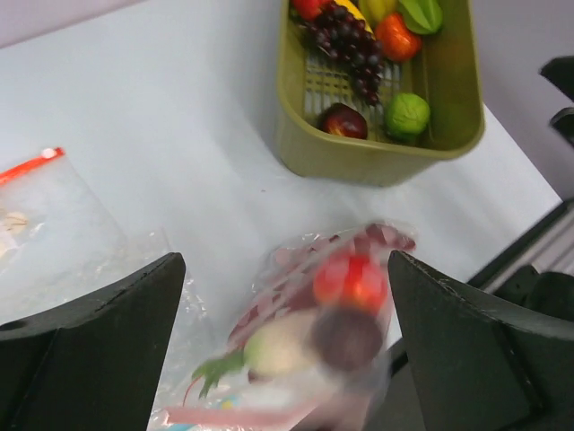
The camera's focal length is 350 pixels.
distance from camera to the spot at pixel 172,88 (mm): 570
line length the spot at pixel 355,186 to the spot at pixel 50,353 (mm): 534
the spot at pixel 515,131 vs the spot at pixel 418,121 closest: spot at pixel 418,121
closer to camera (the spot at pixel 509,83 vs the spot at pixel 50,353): spot at pixel 50,353
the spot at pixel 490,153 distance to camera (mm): 641
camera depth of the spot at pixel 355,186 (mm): 574
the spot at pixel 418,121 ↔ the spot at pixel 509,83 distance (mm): 283
